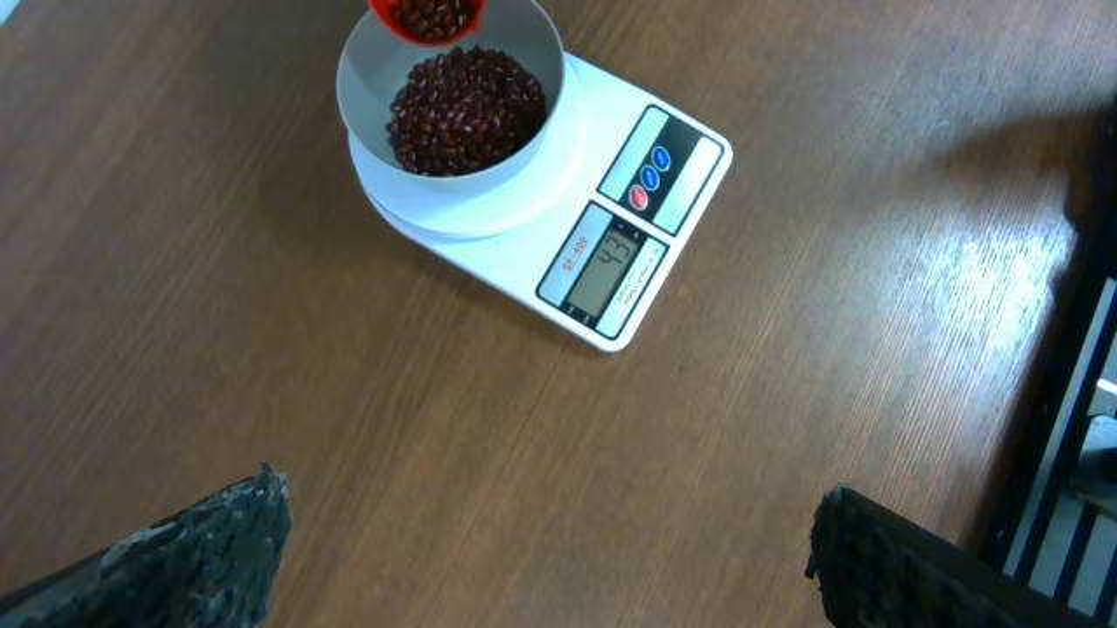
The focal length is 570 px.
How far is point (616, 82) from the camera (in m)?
0.356
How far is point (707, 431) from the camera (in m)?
0.334
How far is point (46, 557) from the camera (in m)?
0.341
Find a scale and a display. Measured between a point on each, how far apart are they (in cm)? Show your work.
Scale: pixel (571, 236), depth ~ 33.9 cm
Display: pixel (606, 267), depth ~ 33.8 cm
Gap across the image ~ 2.8 cm
Depth gap = 33.9 - 33.8 = 0.1 cm
Distance = sqrt(gap across the image**2 + depth gap**2) = sqrt(2.8**2 + 0.1**2) = 2.8 cm
